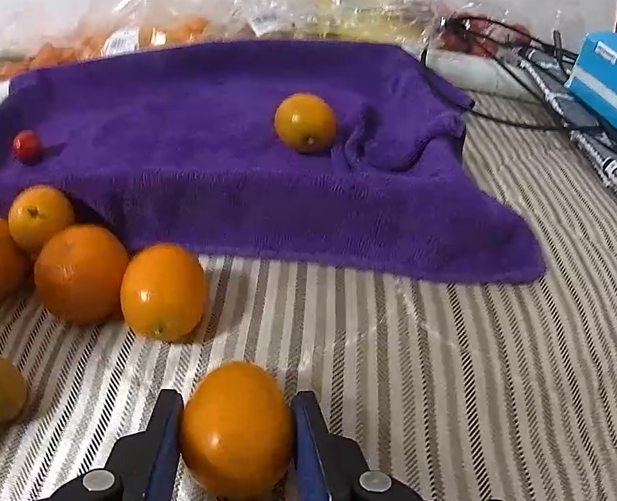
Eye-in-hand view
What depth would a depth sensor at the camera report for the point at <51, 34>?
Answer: around 39.9 cm
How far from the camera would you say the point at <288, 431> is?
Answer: around 10.0 cm
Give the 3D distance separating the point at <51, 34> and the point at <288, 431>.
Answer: around 54.0 cm
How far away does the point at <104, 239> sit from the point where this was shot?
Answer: around 14.8 cm
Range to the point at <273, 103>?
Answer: around 28.5 cm
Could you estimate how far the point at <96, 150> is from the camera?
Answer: around 25.0 cm
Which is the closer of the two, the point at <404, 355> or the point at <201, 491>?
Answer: the point at <201, 491>
